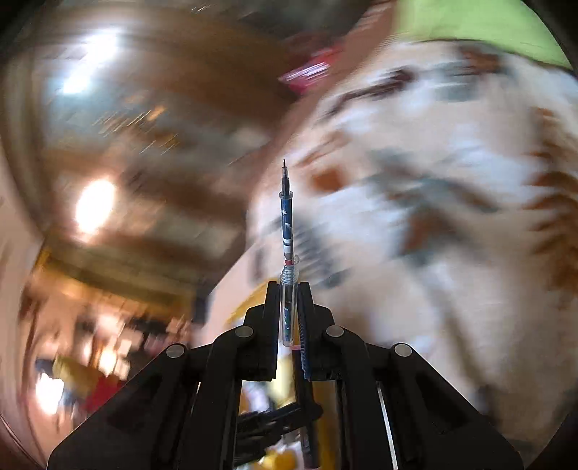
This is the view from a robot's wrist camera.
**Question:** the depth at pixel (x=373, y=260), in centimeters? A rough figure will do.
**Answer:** roughly 21 cm

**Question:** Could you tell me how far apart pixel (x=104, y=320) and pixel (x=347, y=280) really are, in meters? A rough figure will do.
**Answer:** roughly 3.52 m

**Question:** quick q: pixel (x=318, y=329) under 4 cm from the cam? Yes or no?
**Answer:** no

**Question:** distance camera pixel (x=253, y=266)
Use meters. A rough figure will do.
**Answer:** roughly 0.50 m

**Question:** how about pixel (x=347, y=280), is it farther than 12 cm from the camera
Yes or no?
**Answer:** yes

